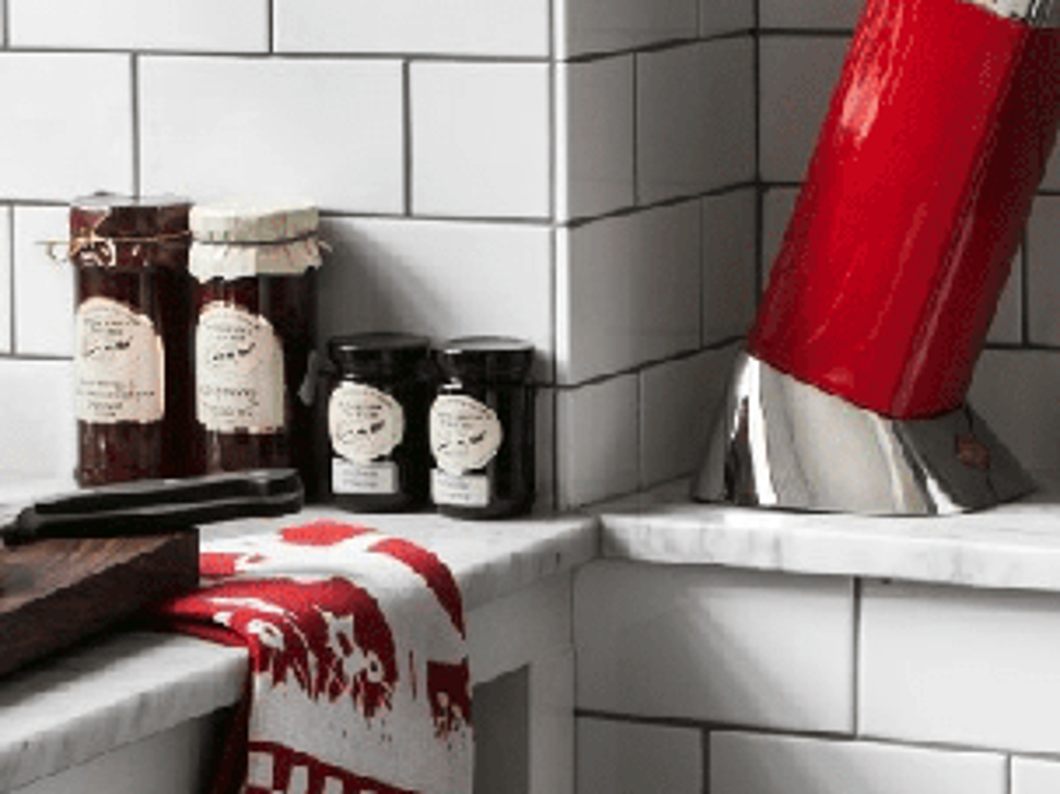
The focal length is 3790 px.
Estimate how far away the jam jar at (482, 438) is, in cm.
217.6
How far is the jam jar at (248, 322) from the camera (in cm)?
220.7
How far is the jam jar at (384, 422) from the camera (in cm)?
219.3
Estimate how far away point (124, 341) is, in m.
2.236
